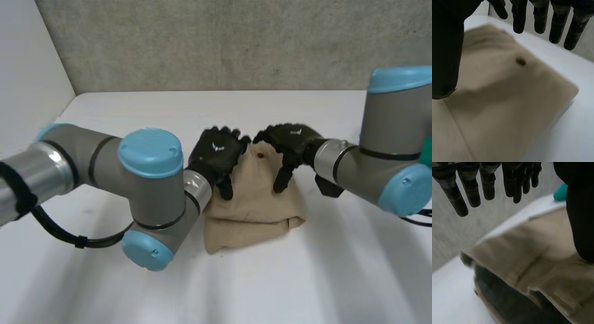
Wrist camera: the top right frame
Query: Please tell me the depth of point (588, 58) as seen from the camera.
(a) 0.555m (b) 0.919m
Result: a
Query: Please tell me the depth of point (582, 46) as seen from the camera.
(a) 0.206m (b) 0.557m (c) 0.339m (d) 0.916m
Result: b
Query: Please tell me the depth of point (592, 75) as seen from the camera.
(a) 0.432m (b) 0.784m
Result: a
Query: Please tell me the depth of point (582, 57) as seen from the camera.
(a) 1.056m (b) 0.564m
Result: b
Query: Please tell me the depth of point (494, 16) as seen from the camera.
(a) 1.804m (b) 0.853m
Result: b
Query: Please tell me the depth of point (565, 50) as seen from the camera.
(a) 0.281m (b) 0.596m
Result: b
